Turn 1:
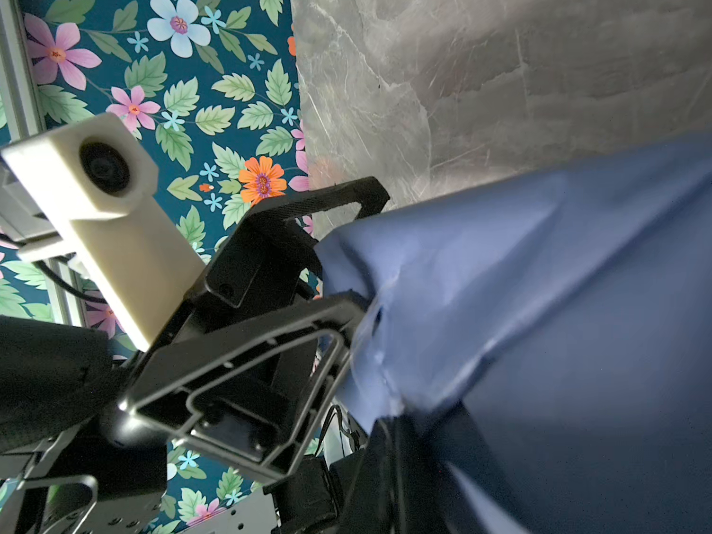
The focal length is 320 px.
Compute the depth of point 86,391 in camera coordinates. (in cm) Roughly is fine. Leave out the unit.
18
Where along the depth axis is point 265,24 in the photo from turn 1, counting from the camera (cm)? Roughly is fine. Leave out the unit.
61
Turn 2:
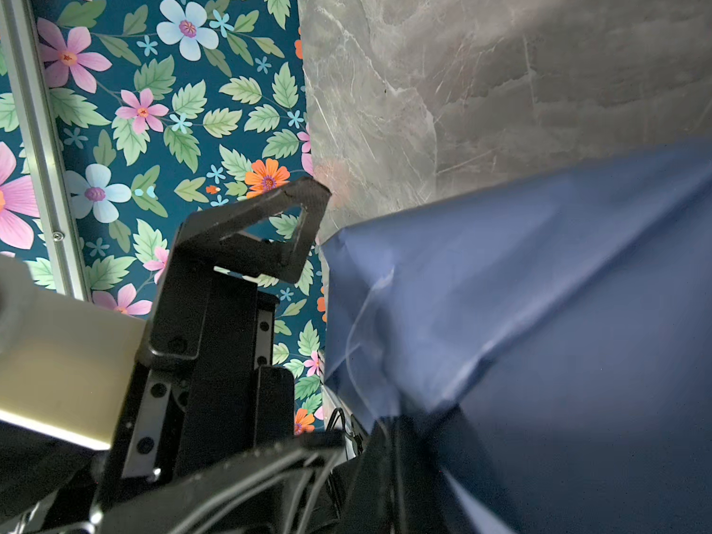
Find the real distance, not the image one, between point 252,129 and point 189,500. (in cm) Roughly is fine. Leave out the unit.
64
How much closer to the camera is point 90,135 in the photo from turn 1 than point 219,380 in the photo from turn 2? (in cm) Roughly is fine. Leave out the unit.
4
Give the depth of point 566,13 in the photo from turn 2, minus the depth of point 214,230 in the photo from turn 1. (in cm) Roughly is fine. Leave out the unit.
-50
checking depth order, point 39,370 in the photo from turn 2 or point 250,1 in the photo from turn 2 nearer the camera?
point 39,370 in the photo from turn 2
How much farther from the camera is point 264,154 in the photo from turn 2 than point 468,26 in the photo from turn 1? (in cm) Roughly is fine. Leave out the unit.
45
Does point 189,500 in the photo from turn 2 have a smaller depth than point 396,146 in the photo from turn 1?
Yep
